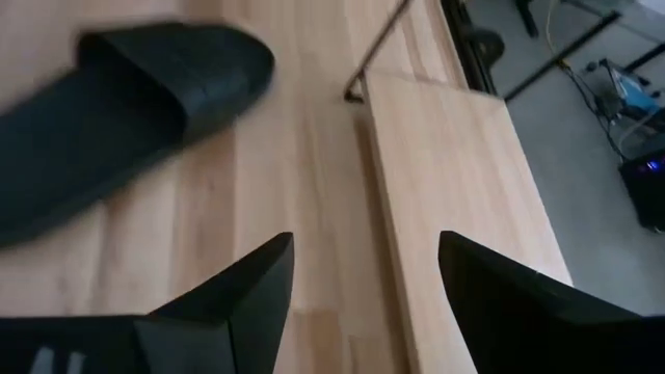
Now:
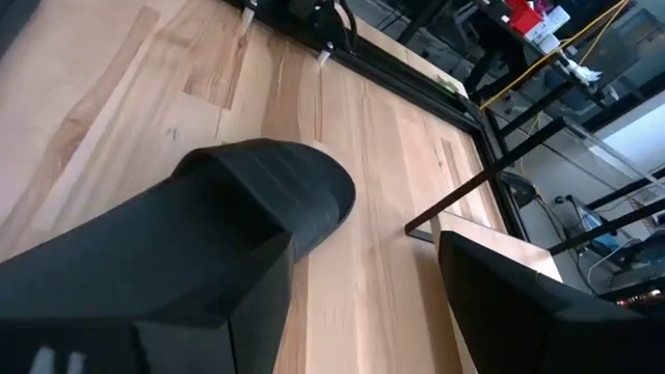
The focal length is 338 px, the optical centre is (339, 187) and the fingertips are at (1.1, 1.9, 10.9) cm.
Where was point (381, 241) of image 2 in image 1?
[316, 111]
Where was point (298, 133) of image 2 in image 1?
[220, 8]
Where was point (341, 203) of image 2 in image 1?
[252, 78]
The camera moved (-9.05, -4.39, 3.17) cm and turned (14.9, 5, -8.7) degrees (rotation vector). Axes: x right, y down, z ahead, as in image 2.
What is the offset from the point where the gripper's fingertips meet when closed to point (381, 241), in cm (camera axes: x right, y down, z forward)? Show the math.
Same point in image 1: (316, 111)
Lens distortion: small
Corrected for the turn = (316, 111) rotated by (-14.9, -5, 8.7) degrees = (292, 195)
Parallax in x = 292 - 381 = -89 px
Pixels from centre = 292 - 339 = -47 px
Depth = (focal length * move right - pixels from centre * move ahead) / parallax = (338 * (-9.05) - (-47) * 3.17) / (-89) = (-3058.9 - (-148.99)) / (-89) = -2909.91 / (-89) = 32.7 cm
Right of the camera = (x - centre x) * depth / focal length = (381 - 339) * 32.7 / 338 = 4.1 cm
Down from the camera = (y - centre y) * depth / focal length = (241 - 187) * 32.7 / 338 = 5.2 cm
From the fingertips = (right, down, depth) - fingertips = (4.1, 5.2, 32.7) - (1.1, 1.9, 10.9) = (3.0, 3.3, 21.8) cm
If I closed now, would that point be between the fingertips? no
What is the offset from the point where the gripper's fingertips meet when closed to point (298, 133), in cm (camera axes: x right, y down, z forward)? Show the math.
Same point in image 1: (220, 8)
Lens distortion: small
Corrected for the turn = (220, 8) rotated by (-14.9, -5, 8.7) degrees = (220, 89)
Parallax in x = 220 - 298 = -78 px
Pixels from centre = 220 - 339 = -119 px
Depth = (focal length * move right - pixels from centre * move ahead) / parallax = (338 * (-9.05) - (-119) * 3.17) / (-78) = (-3058.9 - (-377.23)) / (-78) = -2681.67 / (-78) = 34.4 cm
Right of the camera = (x - centre x) * depth / focal length = (298 - 339) * 34.4 / 338 = -4.2 cm
Down from the camera = (y - centre y) * depth / focal length = (133 - 187) * 34.4 / 338 = -5.5 cm
From the fingertips = (right, down, depth) - fingertips = (-4.2, -5.5, 34.4) - (1.1, 1.9, 10.9) = (-5.3, -7.4, 23.5) cm
If I closed now, would that point be between the fingertips? no
